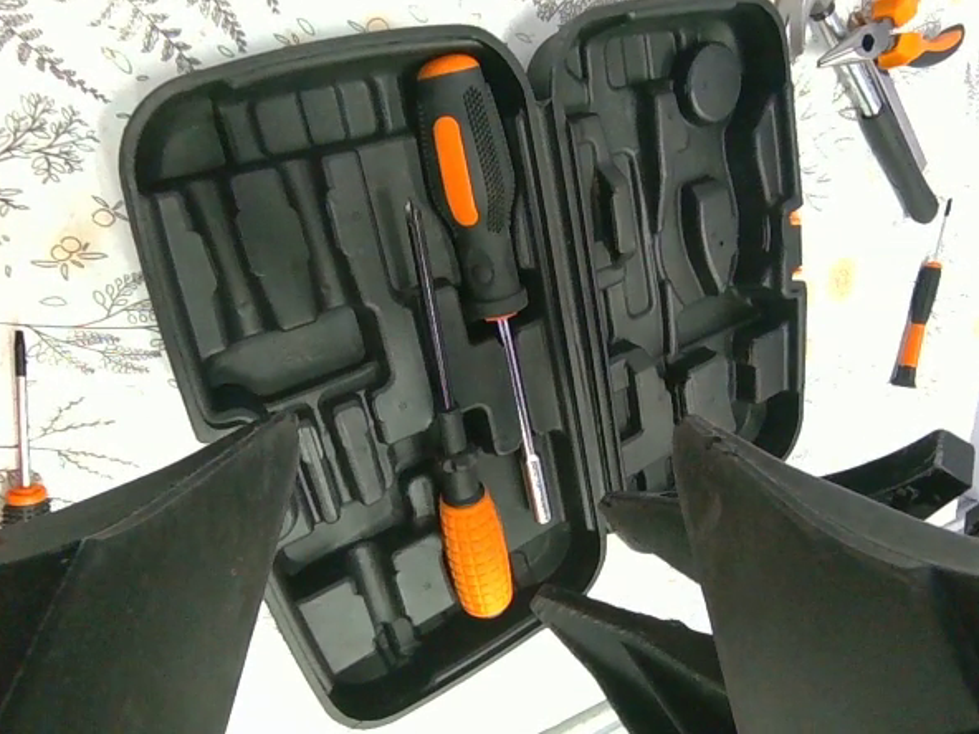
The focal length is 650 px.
distance from fingertips to the case: 115 mm
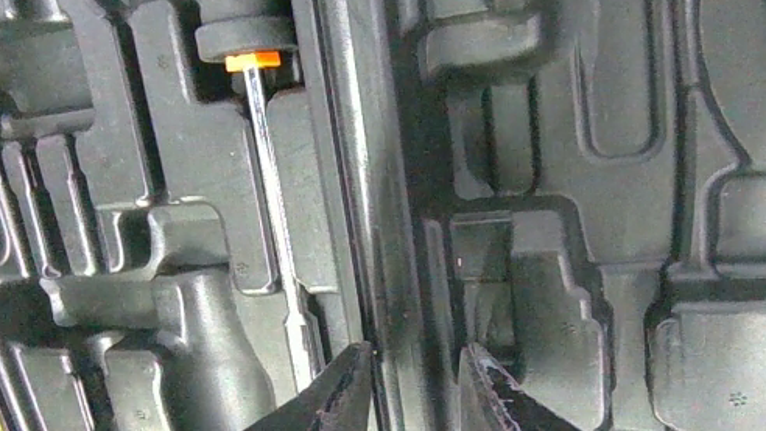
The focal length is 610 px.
distance from fingertips to the screwdriver at pixel <302, 329>: 36 mm
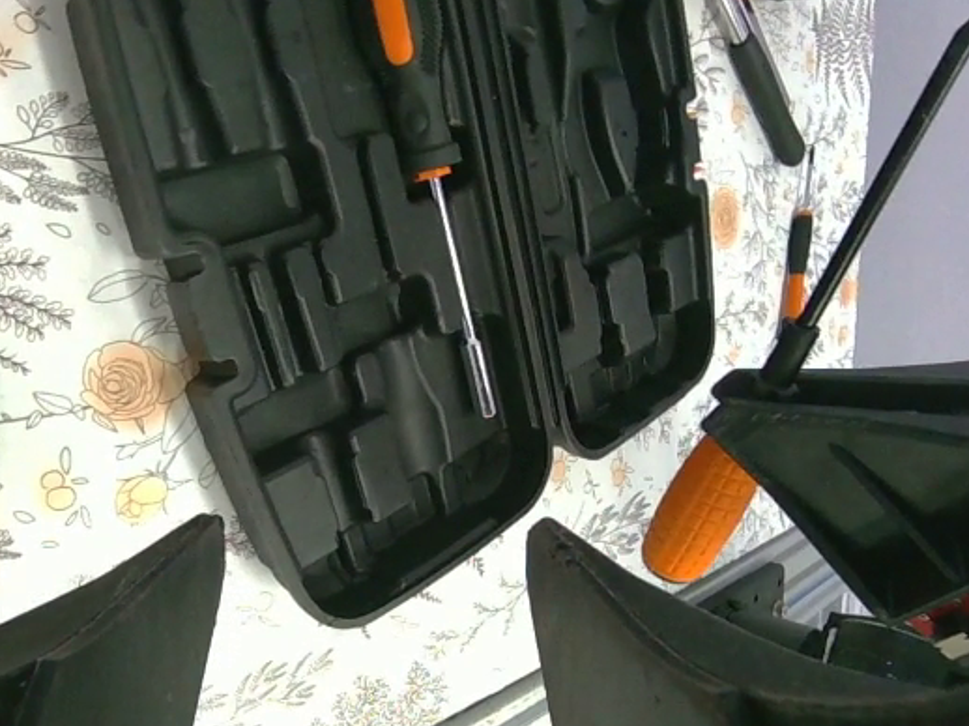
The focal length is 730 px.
distance from fingertips to the case at pixel <232, 90>: 150 mm
